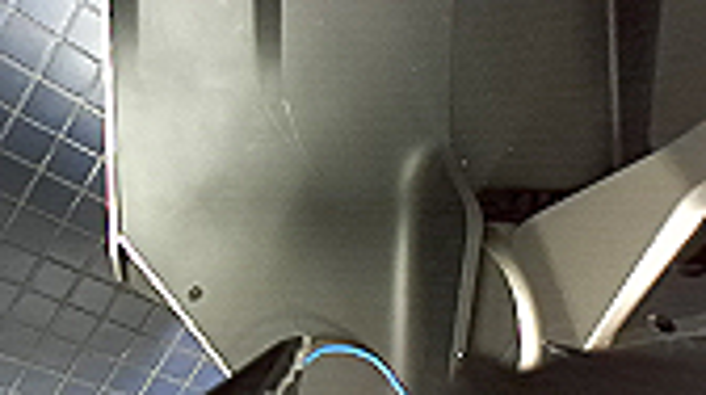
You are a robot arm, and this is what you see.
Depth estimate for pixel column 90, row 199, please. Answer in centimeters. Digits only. 50.6
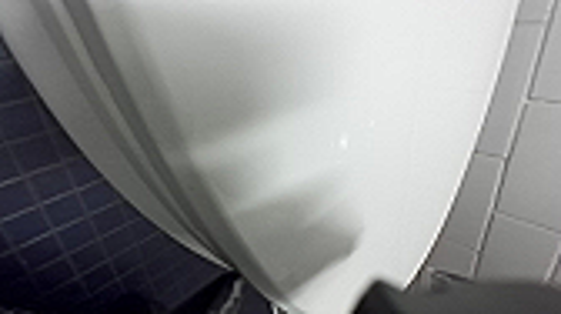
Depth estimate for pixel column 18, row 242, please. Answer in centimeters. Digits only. 45.5
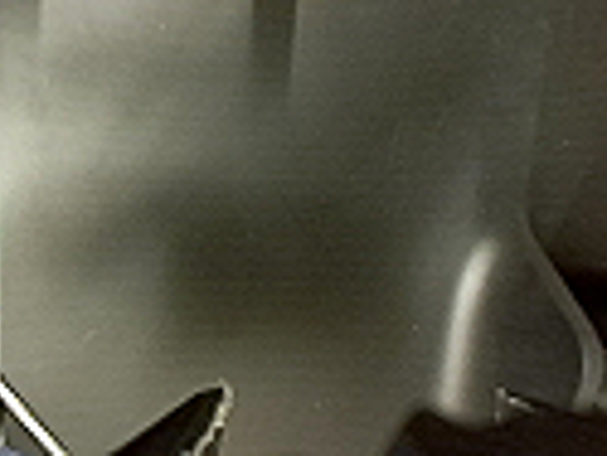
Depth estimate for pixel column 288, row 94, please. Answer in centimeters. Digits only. 16.6
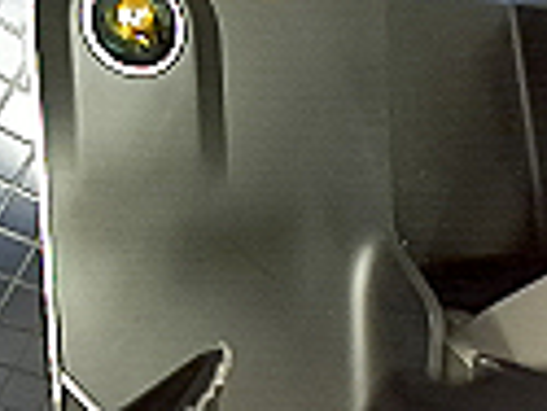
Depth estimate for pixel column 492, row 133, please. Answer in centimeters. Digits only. 36.8
